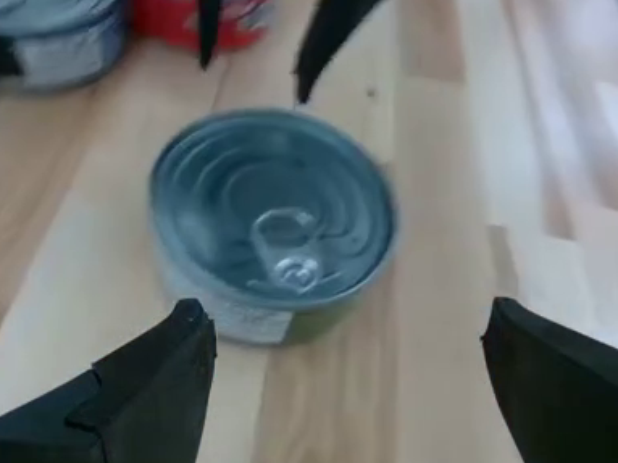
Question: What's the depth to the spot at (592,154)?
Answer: Relative to the camera, the spot at (592,154) sits at a depth of 28.5 cm.

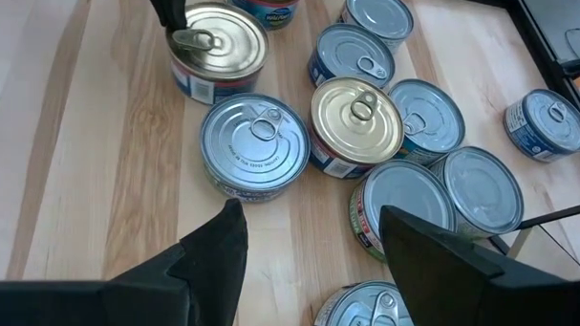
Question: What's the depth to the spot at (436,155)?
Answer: Relative to the camera, the spot at (436,155) sits at a depth of 29.2 cm.

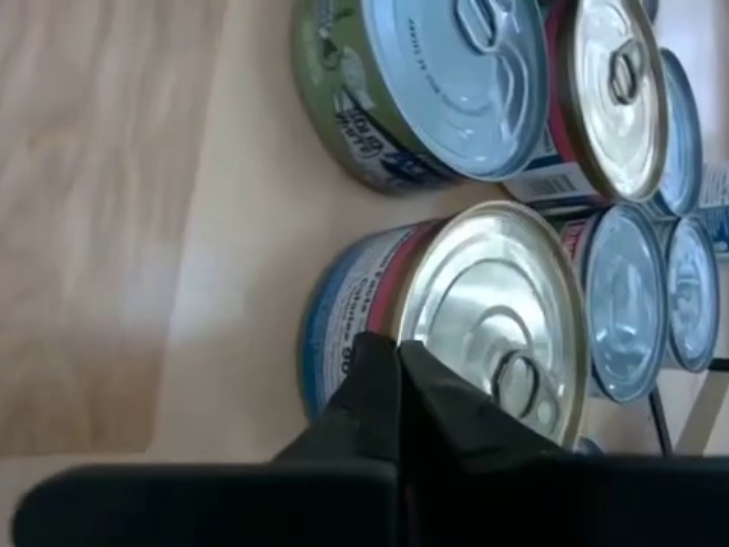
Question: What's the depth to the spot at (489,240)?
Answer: Relative to the camera, the spot at (489,240) sits at a depth of 13.3 cm.

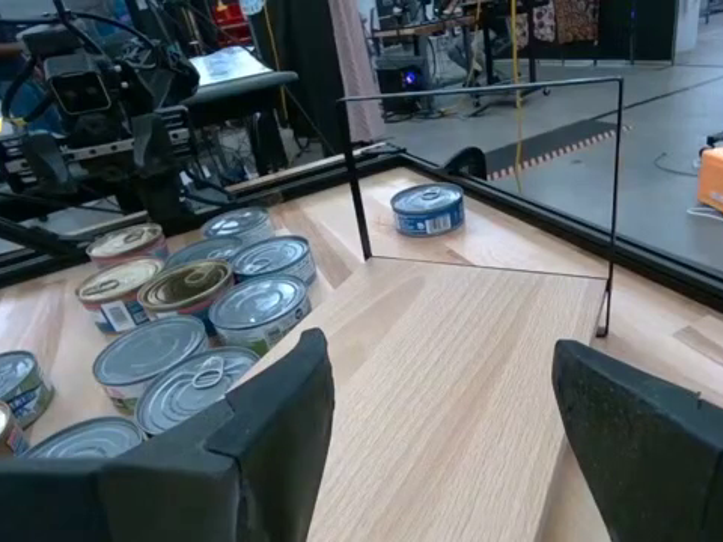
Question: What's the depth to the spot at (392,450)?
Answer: Relative to the camera, the spot at (392,450) sits at a depth of 23.6 cm.

